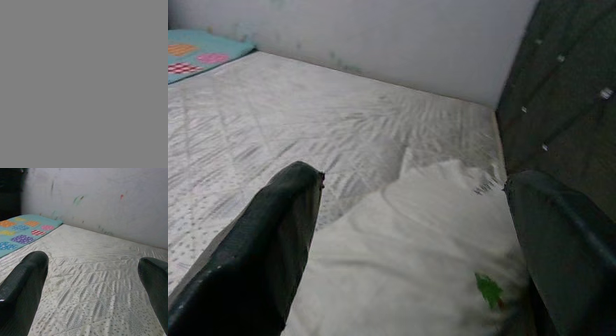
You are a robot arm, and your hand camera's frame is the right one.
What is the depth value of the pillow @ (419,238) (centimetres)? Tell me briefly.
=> Estimated at 40.1 cm.
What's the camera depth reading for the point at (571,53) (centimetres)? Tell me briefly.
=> Maybe 63.4 cm.
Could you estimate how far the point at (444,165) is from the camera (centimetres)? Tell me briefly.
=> 62.9 cm or so.
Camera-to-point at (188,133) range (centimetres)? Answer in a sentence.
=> It's about 78.4 cm away.
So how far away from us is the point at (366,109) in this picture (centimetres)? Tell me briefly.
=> Depth: 108.0 cm.
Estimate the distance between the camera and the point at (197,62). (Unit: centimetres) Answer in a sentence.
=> It's 118.2 cm away.
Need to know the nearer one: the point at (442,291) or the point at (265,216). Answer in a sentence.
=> The point at (265,216) is in front.
